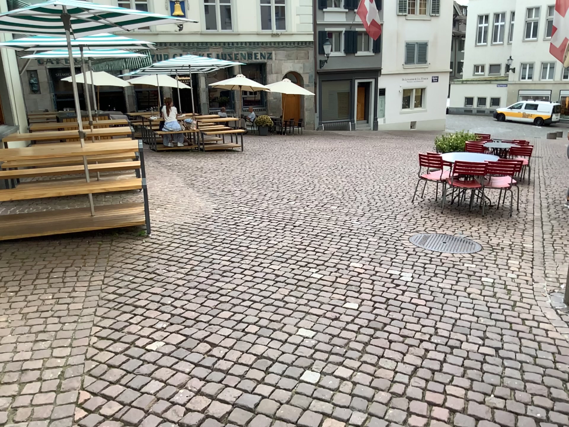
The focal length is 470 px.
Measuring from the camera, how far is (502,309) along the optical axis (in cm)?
340

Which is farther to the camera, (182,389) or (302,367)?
(302,367)

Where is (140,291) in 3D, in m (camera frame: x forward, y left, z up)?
(3.53, 1.05, -0.58)

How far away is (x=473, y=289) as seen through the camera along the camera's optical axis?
3.77 metres

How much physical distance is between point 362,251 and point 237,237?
1244 mm

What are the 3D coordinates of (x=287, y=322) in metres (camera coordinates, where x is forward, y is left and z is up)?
(3.08, -0.05, -0.71)

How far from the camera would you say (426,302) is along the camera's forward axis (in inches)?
137

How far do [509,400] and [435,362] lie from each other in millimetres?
426

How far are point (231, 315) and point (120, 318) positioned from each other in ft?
2.40

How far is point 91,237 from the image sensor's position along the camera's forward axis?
4781 mm

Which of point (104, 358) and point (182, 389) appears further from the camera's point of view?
point (104, 358)

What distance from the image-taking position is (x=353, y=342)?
9.33ft

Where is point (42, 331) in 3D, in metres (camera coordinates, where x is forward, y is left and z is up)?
(2.96, 1.49, -0.74)

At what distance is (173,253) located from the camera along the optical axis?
14.2 feet

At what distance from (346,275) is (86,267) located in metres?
2.21

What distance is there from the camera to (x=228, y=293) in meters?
3.51

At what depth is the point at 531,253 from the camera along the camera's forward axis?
4688 millimetres

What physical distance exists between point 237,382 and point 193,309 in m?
0.93

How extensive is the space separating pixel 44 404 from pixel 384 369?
1.73 metres

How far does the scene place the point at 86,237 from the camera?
4.79 metres
